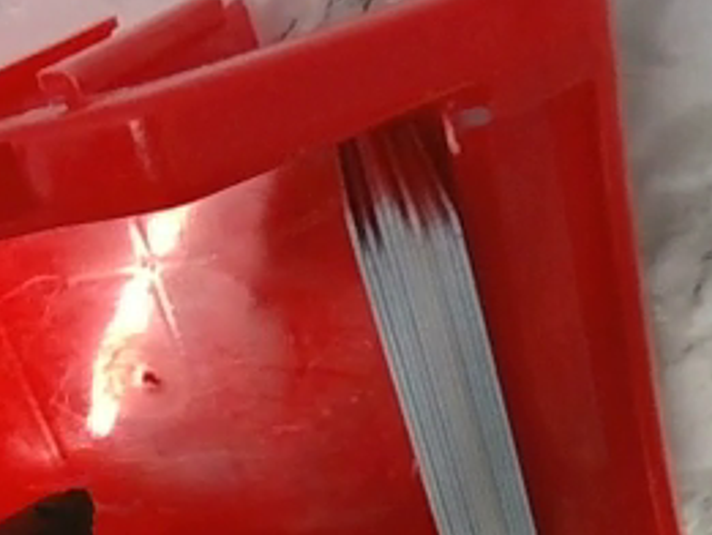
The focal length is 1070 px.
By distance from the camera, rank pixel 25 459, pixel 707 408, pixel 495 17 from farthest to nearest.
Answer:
pixel 25 459
pixel 707 408
pixel 495 17

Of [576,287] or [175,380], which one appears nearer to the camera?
[576,287]

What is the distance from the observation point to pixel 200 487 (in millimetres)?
205

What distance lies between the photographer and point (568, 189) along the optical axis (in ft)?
0.423

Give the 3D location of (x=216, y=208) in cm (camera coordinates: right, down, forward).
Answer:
(-2.3, -0.9, 18.3)

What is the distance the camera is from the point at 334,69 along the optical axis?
0.105 meters

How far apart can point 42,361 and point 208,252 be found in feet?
0.134

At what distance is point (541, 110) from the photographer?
4.86 inches

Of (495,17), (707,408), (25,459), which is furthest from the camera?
(25,459)

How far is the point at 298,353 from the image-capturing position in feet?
0.626

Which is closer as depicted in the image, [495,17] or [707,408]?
[495,17]

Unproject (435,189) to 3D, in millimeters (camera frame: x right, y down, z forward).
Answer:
(9, -8, 121)

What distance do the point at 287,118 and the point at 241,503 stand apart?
4.71 inches

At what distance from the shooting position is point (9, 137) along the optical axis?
9.8cm

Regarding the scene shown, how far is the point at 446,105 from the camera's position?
11.6cm

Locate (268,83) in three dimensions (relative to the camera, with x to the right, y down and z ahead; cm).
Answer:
(-0.8, -1.7, 10.1)

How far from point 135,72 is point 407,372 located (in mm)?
46

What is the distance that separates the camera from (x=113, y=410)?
202 millimetres

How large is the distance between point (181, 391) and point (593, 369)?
8.8 centimetres

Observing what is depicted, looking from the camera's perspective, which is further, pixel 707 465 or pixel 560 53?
pixel 707 465

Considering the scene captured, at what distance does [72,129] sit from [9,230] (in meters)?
0.012

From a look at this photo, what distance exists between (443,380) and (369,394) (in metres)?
0.065

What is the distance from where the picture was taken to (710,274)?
0.173 metres
